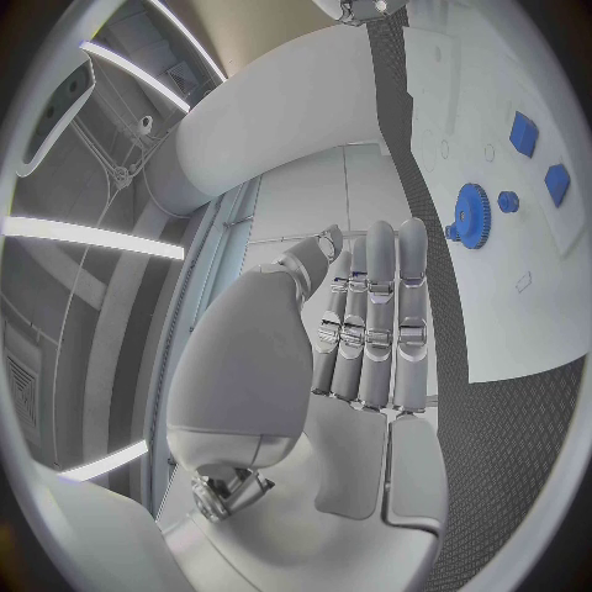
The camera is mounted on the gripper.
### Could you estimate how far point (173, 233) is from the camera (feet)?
Depth: 4.9 ft.

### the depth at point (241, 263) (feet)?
That's 4.7 ft.

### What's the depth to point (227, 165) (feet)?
About 3.7 ft from the camera.

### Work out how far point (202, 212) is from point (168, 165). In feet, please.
It comes to 1.7 ft.

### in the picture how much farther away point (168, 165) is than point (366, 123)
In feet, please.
It's 1.0 ft farther away.

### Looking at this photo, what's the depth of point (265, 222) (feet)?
It's about 4.5 ft away.

